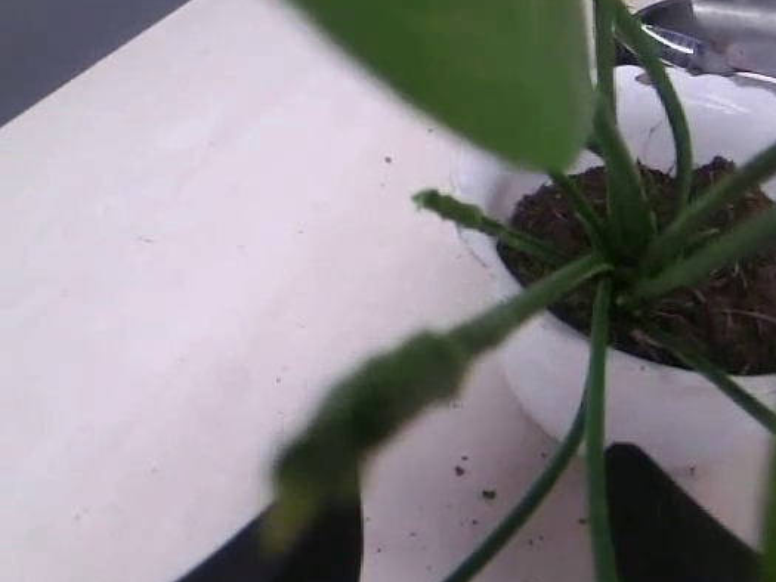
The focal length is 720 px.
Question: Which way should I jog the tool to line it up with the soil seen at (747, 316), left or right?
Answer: right

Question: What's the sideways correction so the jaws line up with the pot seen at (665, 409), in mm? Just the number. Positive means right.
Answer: +45

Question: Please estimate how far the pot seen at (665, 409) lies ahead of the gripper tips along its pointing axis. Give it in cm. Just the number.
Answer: 5.3

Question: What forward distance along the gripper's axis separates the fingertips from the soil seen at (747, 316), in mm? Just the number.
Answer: 81

